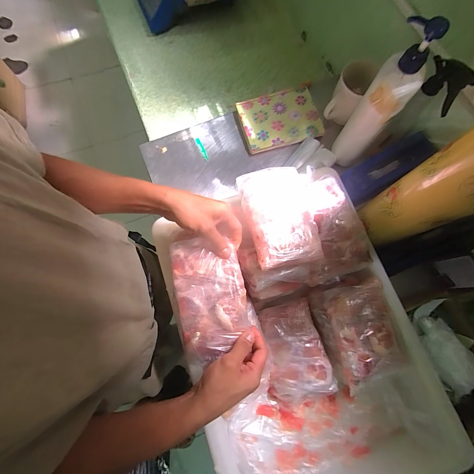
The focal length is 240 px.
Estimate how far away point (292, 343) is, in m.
0.457
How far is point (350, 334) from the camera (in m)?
0.426
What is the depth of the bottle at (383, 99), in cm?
47.1
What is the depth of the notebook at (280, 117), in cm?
62.6
